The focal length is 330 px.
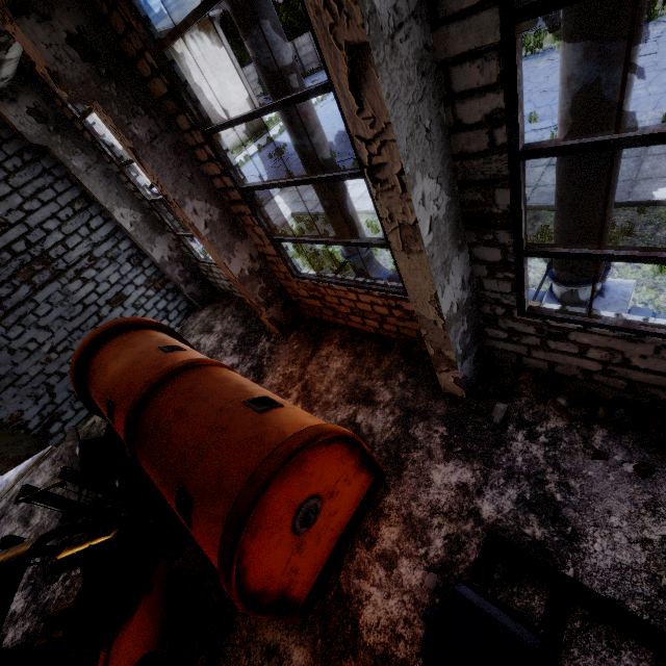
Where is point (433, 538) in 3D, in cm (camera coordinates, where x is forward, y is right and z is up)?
(430, 130, -266)

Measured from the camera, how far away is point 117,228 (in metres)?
9.19

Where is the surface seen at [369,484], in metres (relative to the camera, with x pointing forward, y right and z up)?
(4.94, 0.55, -2.25)

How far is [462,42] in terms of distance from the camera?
2.54 meters

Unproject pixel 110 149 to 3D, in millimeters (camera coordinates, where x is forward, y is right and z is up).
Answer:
(8008, -5343, 4417)

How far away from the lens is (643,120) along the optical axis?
28.9 feet

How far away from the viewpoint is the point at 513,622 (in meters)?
2.54

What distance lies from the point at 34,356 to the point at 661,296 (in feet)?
44.2

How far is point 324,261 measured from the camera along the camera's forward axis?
10.5 metres

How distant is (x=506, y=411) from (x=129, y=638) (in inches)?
230

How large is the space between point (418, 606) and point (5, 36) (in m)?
9.34

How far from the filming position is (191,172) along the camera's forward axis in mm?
5871

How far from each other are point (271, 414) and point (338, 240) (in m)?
2.92

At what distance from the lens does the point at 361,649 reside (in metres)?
3.90

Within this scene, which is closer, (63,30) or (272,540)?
(272,540)

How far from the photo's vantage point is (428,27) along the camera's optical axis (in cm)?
256

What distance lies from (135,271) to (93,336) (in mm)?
3266

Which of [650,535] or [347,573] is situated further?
[347,573]

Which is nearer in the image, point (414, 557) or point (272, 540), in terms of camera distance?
point (272, 540)

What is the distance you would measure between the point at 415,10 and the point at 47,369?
10805 mm

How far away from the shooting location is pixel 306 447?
11.6 feet

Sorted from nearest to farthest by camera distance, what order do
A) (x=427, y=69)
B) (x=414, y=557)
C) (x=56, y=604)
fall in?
(x=427, y=69) → (x=414, y=557) → (x=56, y=604)

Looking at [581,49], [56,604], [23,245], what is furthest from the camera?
[23,245]
